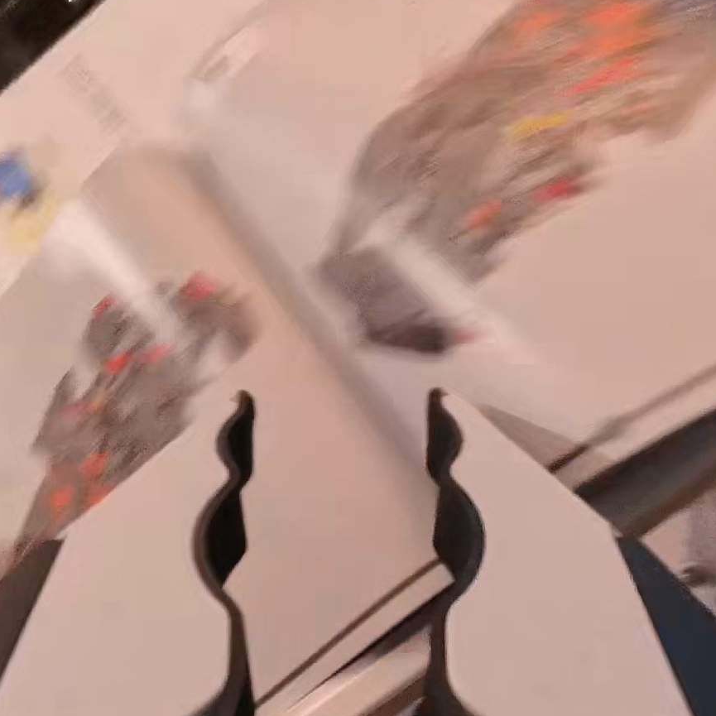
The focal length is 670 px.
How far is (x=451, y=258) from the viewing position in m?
0.193

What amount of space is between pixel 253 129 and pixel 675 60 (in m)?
0.128

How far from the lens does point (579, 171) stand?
0.648 feet

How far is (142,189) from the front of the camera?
255 mm

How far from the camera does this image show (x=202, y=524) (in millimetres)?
92

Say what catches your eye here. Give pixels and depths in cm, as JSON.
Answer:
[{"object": "open instruction booklet", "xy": [407, 155], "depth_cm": 21.6}]

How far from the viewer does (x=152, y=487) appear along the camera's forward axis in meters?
0.100

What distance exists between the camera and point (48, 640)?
0.072m

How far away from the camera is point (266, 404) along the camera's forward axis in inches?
8.38

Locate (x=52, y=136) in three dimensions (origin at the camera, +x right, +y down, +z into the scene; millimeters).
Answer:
(-131, -90, 299)

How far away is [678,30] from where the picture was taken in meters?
0.213

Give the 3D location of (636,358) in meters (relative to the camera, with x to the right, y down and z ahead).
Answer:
(0.067, 0.002, 0.165)
